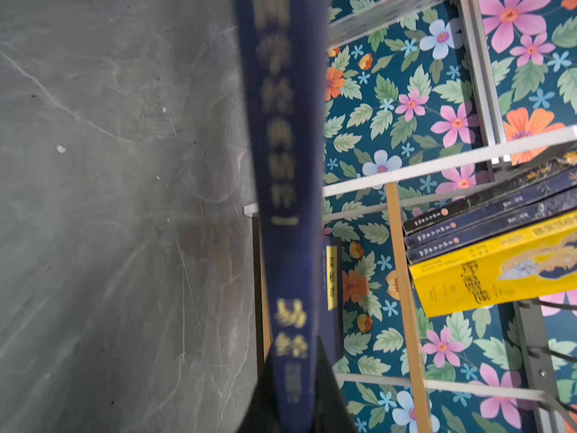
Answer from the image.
In the real scene, the spot at (117,188) and the spot at (211,257) are separated by 5in, point to point.
The scene depth at the spot at (117,188) is 8in.
The spot at (211,257) appears at a camera distance of 11in.
The real-world distance between the spot at (520,346) and the spot at (135,269) is approximately 25in.
The straight-line distance between the spot at (405,151) and the spot at (202,378) is 22in.
Relative to the camera, the spot at (520,346) sits at a depth of 18in.
